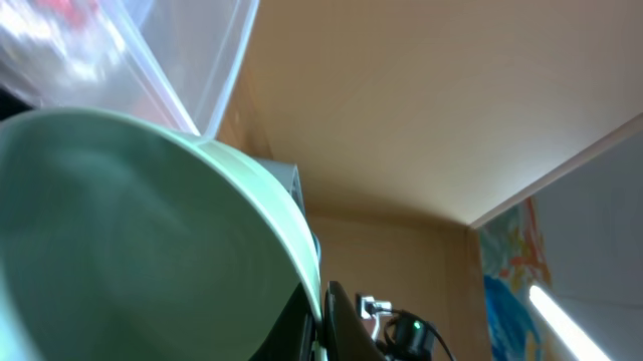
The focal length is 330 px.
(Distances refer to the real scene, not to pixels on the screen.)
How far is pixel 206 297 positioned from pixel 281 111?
65.1 centimetres

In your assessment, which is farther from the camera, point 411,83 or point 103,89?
point 411,83

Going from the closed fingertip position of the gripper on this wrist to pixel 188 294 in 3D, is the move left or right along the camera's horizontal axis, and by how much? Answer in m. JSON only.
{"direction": "left", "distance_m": 0.054}

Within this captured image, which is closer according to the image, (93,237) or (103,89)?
(93,237)

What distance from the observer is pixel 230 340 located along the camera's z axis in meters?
0.133

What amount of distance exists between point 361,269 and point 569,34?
0.914 meters

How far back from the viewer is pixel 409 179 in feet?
3.049

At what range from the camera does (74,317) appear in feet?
0.404

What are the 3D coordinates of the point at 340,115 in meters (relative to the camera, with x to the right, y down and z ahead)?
(0.040, -0.146, 0.728)

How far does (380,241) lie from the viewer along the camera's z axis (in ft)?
3.946

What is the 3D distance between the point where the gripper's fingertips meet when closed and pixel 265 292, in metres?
0.033

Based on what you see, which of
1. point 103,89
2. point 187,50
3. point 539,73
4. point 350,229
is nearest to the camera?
point 103,89

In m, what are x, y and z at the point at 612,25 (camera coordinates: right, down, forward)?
(0.411, -0.221, 0.457)

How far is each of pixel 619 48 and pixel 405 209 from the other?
701 mm

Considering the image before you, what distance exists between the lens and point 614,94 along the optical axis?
0.569m

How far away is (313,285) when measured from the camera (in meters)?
0.079

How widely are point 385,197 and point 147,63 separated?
939 millimetres

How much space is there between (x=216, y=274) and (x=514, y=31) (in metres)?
0.559

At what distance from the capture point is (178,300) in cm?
13.4

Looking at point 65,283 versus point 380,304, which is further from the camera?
point 380,304

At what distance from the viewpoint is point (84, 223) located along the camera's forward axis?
0.389 ft

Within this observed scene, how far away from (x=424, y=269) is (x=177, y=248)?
44.44 inches

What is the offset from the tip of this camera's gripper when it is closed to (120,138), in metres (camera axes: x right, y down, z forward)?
(-0.060, -0.047, 0.003)

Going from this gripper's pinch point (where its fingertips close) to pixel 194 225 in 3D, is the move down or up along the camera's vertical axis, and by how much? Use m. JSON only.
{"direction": "up", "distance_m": 0.018}

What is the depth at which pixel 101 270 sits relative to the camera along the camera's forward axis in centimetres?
12.8

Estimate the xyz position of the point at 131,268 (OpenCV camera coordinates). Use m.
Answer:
(-0.077, 0.035, 0.131)

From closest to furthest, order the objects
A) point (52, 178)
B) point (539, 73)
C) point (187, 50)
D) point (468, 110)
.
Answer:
point (52, 178) < point (187, 50) < point (539, 73) < point (468, 110)
